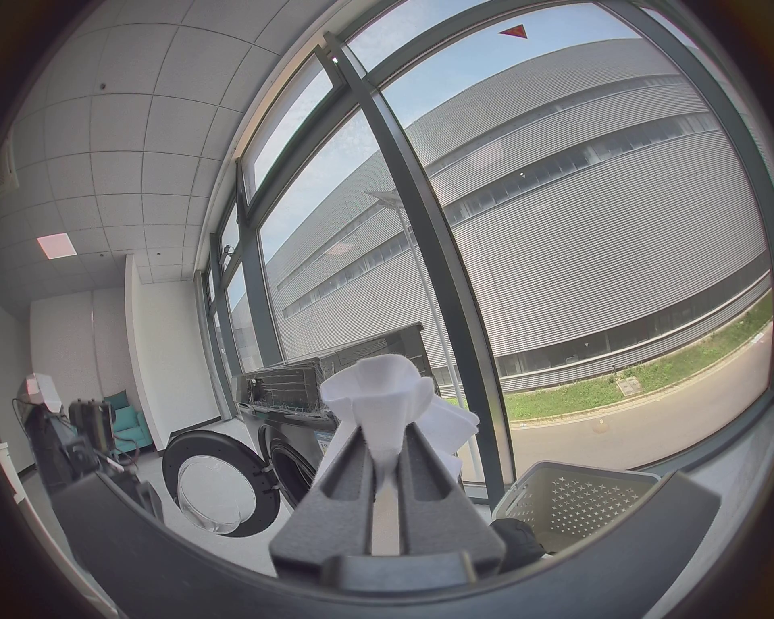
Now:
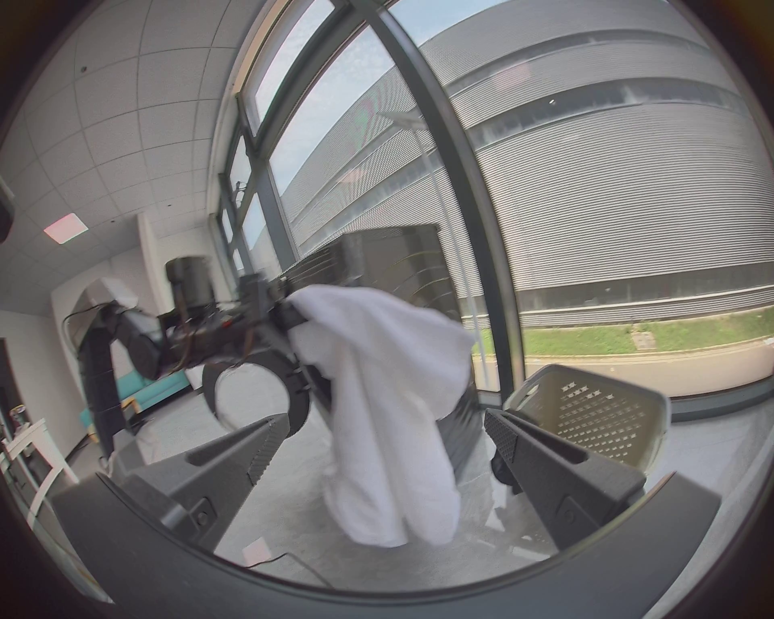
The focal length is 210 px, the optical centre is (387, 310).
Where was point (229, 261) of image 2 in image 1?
[209, 320]
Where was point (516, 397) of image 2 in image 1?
[505, 502]
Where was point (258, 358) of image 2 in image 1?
[224, 453]
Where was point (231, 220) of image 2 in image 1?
[215, 281]
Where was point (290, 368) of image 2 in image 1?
[258, 467]
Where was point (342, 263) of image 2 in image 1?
[314, 390]
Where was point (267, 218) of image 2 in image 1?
[248, 287]
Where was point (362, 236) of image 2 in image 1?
[336, 361]
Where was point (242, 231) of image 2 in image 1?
[226, 292]
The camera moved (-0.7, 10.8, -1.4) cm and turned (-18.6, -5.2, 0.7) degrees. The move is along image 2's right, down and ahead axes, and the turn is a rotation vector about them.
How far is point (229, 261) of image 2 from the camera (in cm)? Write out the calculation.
In image 1: (209, 320)
Lens distortion: too large to triangulate
Depth ≈ 342.9 cm
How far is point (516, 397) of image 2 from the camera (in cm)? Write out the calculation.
In image 1: (505, 502)
Lens distortion: too large to triangulate
Depth ≈ 48.8 cm
